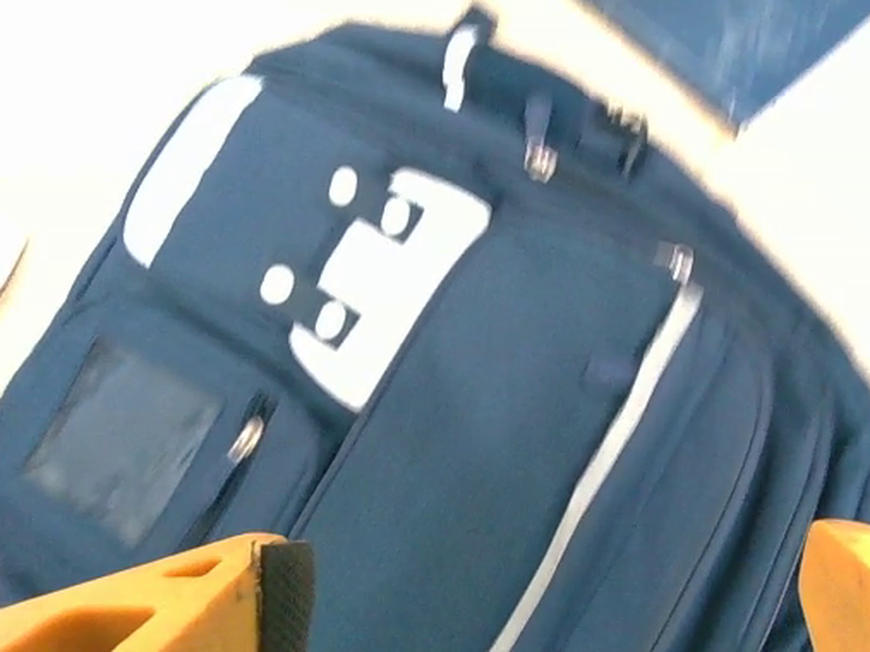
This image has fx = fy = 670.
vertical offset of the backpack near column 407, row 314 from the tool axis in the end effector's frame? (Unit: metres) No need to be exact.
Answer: down 0.06m
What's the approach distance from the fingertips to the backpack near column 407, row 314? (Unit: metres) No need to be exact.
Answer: 0.20m
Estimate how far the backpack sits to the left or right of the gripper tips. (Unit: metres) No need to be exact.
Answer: left 0.06m
